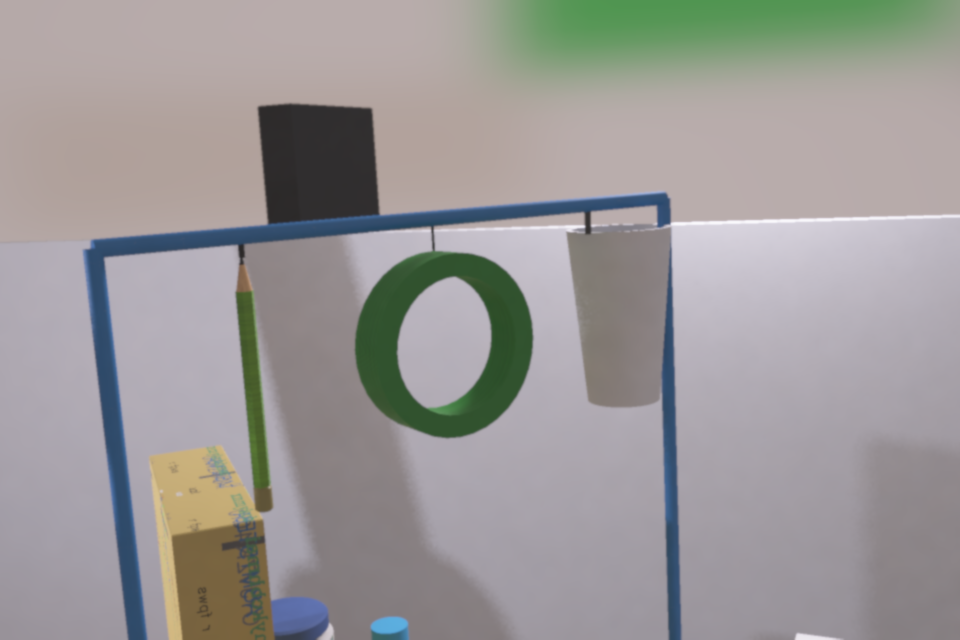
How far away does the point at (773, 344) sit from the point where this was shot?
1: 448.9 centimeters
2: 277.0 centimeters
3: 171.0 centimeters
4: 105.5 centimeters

4

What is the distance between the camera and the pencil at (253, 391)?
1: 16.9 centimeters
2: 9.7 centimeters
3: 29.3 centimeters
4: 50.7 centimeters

4

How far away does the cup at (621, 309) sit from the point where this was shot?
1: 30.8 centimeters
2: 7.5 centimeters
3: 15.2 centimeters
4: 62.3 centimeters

4

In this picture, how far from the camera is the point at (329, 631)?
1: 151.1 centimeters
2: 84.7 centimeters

2

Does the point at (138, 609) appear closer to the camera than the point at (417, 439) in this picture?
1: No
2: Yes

2

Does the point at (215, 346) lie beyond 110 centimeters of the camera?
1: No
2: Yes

2

